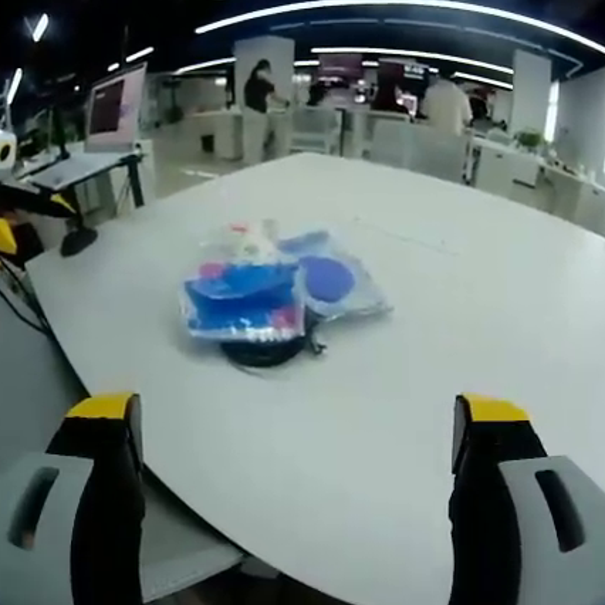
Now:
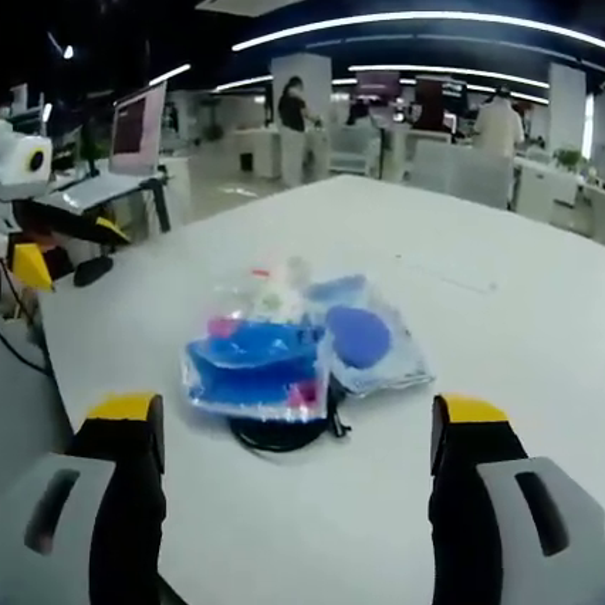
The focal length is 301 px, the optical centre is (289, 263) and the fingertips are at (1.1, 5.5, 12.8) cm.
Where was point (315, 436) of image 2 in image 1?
[296, 352]
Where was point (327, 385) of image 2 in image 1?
[304, 311]
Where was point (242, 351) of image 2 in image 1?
[230, 286]
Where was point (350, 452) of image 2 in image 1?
[326, 366]
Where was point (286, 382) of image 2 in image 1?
[269, 309]
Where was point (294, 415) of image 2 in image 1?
[277, 334]
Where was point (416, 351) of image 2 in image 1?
[377, 289]
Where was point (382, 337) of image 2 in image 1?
[346, 278]
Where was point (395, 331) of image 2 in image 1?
[357, 274]
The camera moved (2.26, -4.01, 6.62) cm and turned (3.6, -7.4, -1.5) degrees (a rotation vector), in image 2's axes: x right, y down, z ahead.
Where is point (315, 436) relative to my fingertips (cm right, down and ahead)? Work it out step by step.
In image 1: (296, 352)
Lens distortion: too large to triangulate
Depth ≈ 23.4 cm
Right of the camera ≈ 2.4 cm
Down from the camera ≈ 15.3 cm
From the fingertips = (right, down, depth) - fingertips = (2.4, 15.3, 23.4) - (1.1, 5.5, 12.8) = (1.3, 9.8, 10.6) cm
Between the fingers? no
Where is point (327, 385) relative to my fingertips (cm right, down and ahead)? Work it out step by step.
In image 1: (304, 311)
Lens distortion: too large to triangulate
Depth ≈ 26.9 cm
Right of the camera ≈ 3.7 cm
Down from the camera ≈ 11.6 cm
From the fingertips = (right, down, depth) - fingertips = (3.7, 11.6, 26.9) - (1.1, 5.5, 12.8) = (2.6, 6.1, 14.1) cm
Between the fingers? no
